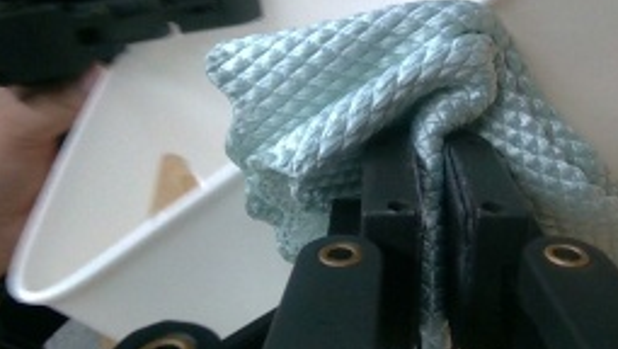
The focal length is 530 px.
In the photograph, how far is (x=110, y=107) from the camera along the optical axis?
0.757ft

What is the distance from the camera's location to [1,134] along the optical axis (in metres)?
0.260

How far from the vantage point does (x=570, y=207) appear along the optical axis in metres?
0.102

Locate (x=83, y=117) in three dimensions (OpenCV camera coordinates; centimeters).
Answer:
(-8.8, -2.3, 21.8)

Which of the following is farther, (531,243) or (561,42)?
(561,42)

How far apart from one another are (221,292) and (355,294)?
2.94 inches

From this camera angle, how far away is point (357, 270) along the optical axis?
0.069 m

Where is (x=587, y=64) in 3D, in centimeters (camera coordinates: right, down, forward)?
(6.1, -2.4, 10.8)

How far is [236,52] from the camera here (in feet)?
0.324

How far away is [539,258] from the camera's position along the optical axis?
68 millimetres

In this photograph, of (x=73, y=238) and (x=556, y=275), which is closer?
(x=556, y=275)

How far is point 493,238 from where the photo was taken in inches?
2.88

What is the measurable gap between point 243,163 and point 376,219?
0.038 m

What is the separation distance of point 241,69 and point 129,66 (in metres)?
0.167

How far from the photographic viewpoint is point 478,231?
7.3cm

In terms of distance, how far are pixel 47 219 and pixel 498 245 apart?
15.4 centimetres

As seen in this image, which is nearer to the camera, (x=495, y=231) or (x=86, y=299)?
(x=495, y=231)

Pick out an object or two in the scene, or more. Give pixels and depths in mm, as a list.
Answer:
- pale blue-green quilted microfibre cloth (391, 78): 93 mm
